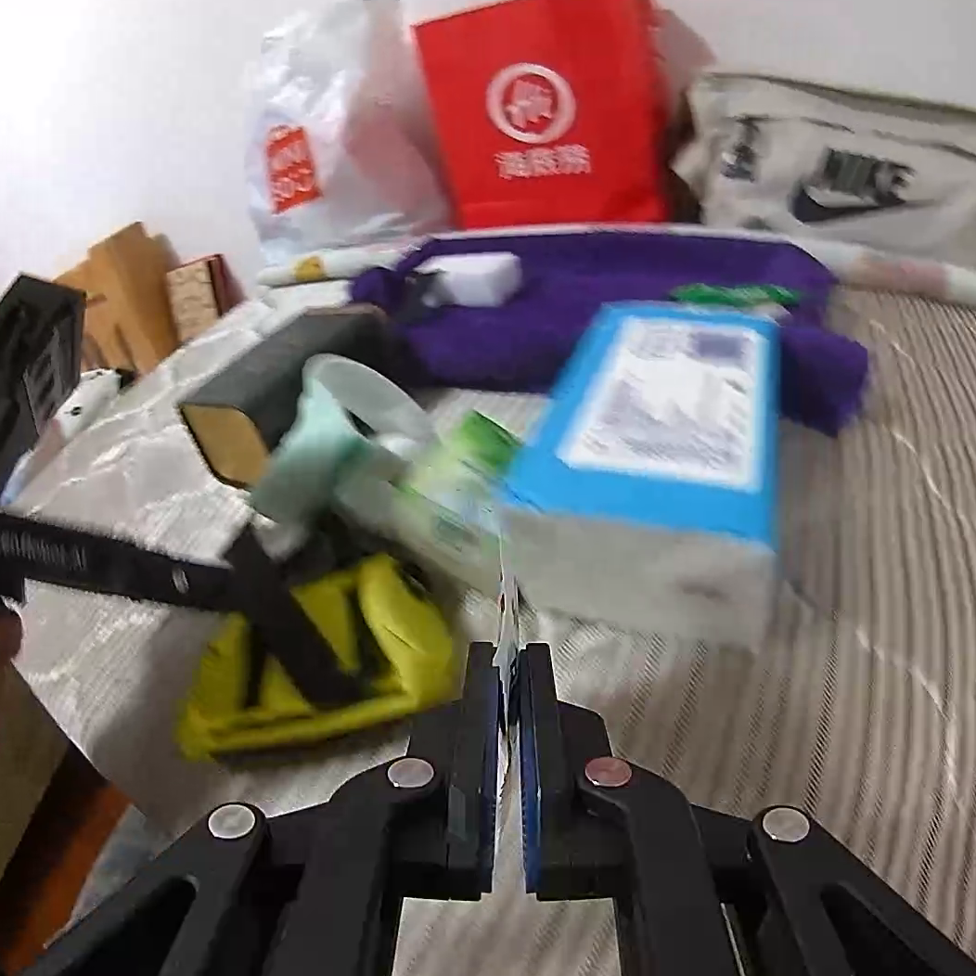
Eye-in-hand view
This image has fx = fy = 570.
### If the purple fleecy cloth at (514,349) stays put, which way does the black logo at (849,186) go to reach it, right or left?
left

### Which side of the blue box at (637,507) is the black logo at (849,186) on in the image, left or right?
right

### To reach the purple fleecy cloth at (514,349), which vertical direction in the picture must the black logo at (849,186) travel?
down

